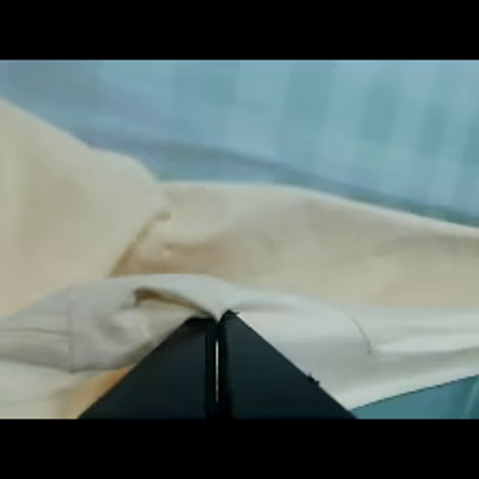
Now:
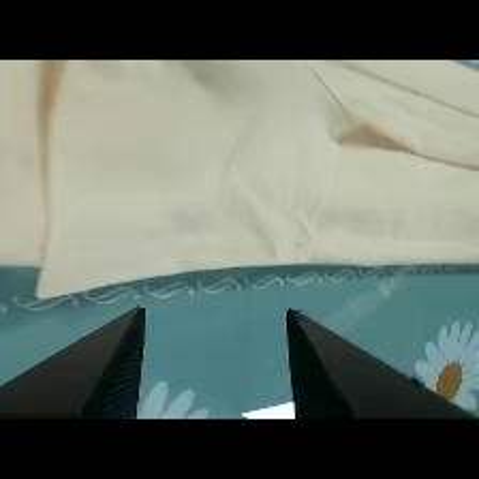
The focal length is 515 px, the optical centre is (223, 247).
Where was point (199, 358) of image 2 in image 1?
out of view
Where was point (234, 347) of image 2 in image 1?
out of view
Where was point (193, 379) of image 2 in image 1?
out of view
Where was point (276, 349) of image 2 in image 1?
out of view
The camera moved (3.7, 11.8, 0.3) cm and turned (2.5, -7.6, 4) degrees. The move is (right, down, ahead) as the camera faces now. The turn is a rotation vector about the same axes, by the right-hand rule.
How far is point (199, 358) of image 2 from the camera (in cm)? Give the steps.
Match in image 1: out of view, so can't triangulate
Depth by eye ≈ 33.1 cm
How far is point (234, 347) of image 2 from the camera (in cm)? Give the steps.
Match in image 1: out of view, so can't triangulate
Depth by eye ≈ 34.5 cm
